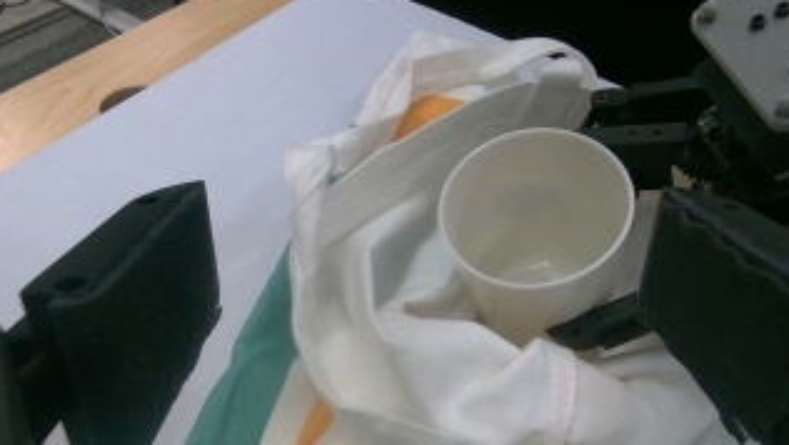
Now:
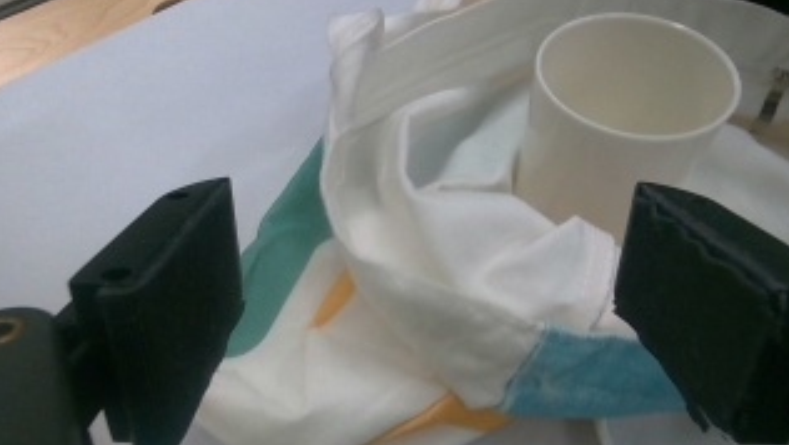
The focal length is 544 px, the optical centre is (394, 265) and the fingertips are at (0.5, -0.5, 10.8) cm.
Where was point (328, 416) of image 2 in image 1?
out of view
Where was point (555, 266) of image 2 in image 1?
[524, 392]
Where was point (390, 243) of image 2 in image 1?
[366, 382]
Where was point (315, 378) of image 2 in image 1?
out of view
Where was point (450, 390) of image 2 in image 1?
out of view
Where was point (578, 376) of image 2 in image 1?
out of view
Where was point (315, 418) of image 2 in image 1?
out of view
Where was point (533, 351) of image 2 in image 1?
out of view
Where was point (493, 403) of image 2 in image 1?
out of view
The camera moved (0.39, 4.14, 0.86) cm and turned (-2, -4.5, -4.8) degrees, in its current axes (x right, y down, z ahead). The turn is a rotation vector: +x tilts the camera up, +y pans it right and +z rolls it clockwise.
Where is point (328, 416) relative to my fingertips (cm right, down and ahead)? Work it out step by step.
In image 1: out of view, so can't triangulate
Depth by eye ≈ 18.2 cm
Right of the camera = (x - centre x) · depth / focal length = (328 - 394) · 18.2 / 544 = -2.2 cm
Down from the camera = (y - centre y) · depth / focal length = (416 - 265) · 18.2 / 544 = 5.1 cm
Offset = (right, down, depth) - fingertips = (-2.2, 5.1, 18.2) - (0.5, -0.5, 10.8) = (-2.7, 5.6, 7.4) cm
Between the fingers? no
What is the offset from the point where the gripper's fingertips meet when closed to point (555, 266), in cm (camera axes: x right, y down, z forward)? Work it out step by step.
In image 1: (524, 392)
Lens distortion: small
Without the rotation = (524, 392) rotated by (2, 4.5, 4.8) degrees = (558, 387)
Parallax in y = 387 - 266 = 121 px
Pixels from centre = 387 - 265 = 122 px
Depth = (focal length · move down - pixels from centre · move ahead) / parallax = (544 · 4.14 - 122 · 0.86) / 121 = (2252.16 - 104.92) / 121 = 2147.24 / 121 = 17.7 cm
Right of the camera = (x - centre x) · depth / focal length = (555 - 394) · 17.7 / 544 = 5.2 cm
Down from the camera = (y - centre y) · depth / focal length = (266 - 265) · 17.7 / 544 = 0.0 cm
Offset = (right, down, depth) - fingertips = (5.2, 0.0, 17.7) - (0.5, -0.5, 10.8) = (4.7, 0.5, 6.9) cm
Between the fingers? no
